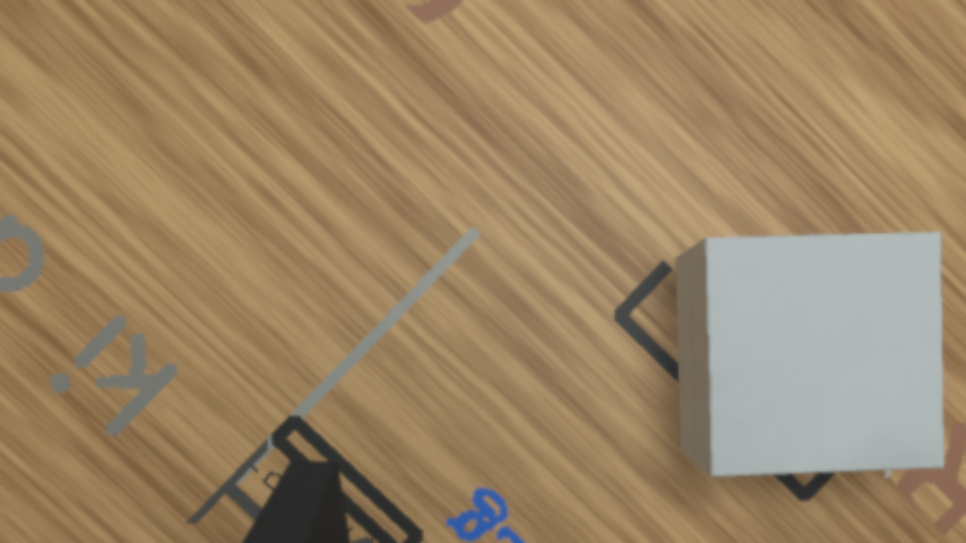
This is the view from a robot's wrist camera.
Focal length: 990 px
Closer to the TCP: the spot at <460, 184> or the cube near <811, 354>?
cube near <811, 354>
